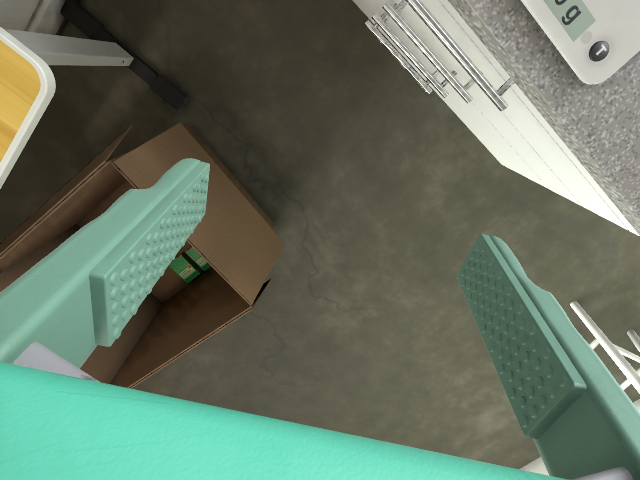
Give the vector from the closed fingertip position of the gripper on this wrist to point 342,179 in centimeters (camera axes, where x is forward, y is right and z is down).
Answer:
(110.4, 6.7, -19.6)

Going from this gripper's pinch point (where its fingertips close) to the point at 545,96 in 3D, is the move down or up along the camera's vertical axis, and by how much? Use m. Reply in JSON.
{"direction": "up", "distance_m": 0.145}

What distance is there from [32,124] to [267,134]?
778 millimetres

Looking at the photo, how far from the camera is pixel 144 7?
3.414ft

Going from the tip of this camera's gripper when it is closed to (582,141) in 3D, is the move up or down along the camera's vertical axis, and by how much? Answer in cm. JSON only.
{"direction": "up", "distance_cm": 10.3}

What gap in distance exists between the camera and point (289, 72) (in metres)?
1.112

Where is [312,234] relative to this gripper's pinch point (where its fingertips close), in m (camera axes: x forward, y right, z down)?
(1.187, -0.035, -0.013)

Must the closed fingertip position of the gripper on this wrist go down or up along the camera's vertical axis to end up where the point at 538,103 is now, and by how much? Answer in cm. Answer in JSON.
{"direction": "up", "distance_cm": 14.6}

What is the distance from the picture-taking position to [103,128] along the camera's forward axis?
1176 mm

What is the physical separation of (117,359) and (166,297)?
0.326 m

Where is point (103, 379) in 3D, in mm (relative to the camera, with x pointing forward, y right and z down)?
(1067, -619, 399)

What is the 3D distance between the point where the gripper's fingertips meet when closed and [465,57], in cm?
42.5

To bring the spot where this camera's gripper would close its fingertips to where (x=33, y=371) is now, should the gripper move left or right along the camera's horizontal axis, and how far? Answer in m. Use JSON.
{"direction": "left", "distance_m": 0.043}

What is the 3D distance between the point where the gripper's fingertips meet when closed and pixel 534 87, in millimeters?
362

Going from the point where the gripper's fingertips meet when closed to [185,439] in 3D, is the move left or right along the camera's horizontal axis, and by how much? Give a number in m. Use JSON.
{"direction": "left", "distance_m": 0.023}

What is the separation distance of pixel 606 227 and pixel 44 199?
6.439 ft

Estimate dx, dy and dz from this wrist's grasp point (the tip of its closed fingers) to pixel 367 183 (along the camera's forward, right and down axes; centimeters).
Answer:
(111.0, 15.2, -18.4)

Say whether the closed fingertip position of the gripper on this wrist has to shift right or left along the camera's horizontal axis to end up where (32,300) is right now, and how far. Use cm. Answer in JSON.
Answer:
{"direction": "left", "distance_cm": 5.9}

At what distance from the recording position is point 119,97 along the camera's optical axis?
113.8cm

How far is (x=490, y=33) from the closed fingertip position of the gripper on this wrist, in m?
0.342
